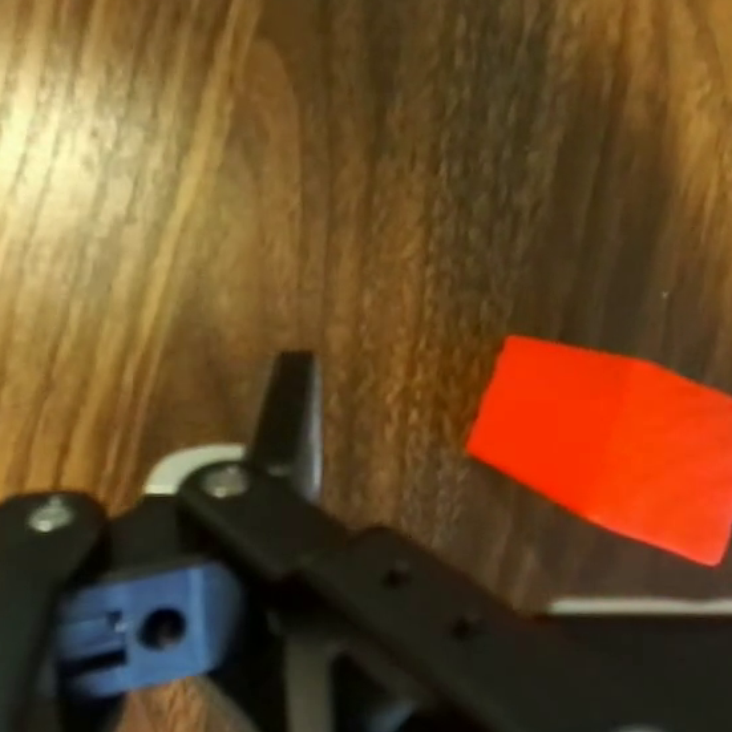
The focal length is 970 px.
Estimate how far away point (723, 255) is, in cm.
24.3
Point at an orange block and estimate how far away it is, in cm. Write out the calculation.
Position in the image: (617, 451)
Edges: (587, 520), (644, 360)
Span in the image = √((644 - 587)² + (520 - 360)²) = 170 px
Physical span ≈ 2.9 cm
Depth = focal length · physical span / span in the image = 970 · 2.9 / 170 = 16.5 cm
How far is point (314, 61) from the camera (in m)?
0.212
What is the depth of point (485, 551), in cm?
22.8
